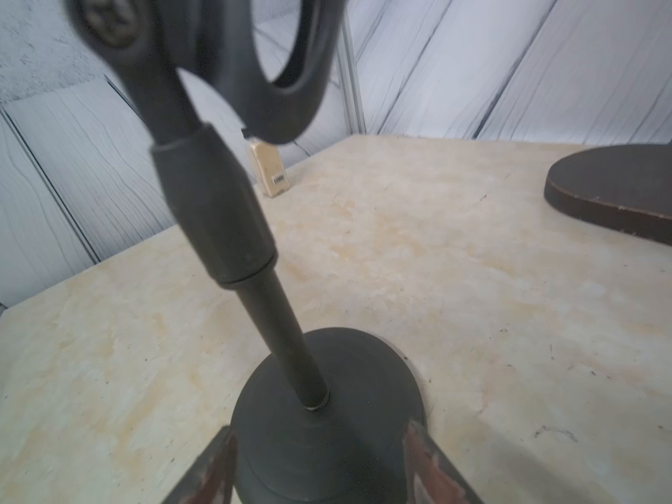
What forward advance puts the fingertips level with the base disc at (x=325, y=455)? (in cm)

2.3

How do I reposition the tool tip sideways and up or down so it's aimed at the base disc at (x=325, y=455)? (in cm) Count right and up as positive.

(0.1, -5.0)

